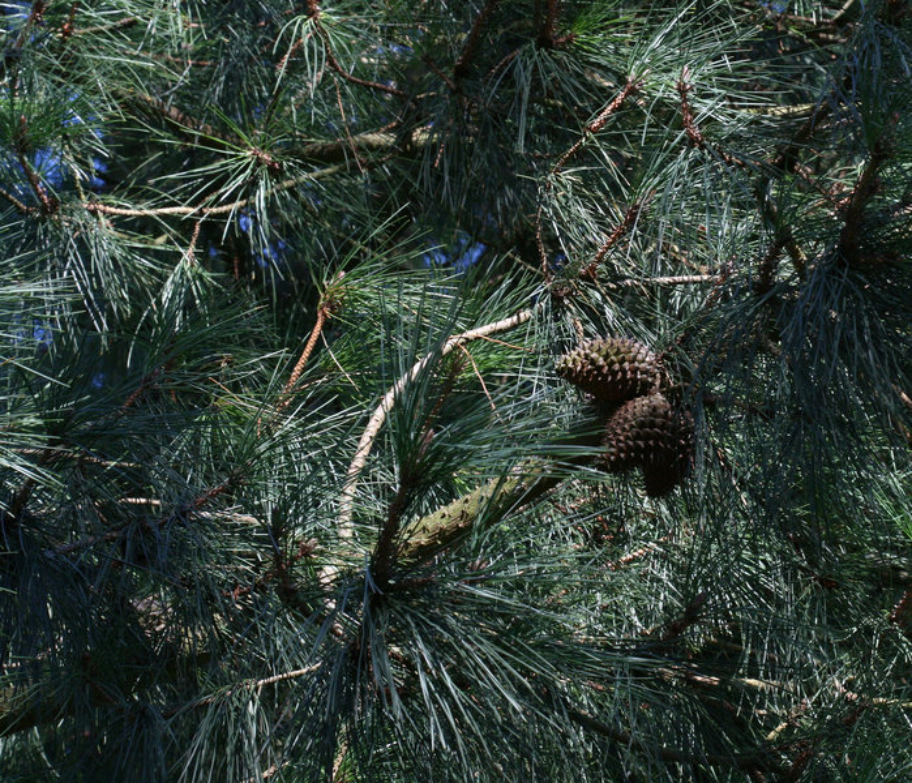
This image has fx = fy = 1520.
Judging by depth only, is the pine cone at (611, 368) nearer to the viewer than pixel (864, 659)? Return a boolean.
True
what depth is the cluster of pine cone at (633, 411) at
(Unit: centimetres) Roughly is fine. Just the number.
137
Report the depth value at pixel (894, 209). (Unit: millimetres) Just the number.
1277
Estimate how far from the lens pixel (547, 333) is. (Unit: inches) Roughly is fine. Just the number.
65
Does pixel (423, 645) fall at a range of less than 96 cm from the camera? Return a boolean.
False
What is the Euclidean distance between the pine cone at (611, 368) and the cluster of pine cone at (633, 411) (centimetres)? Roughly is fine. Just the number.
4
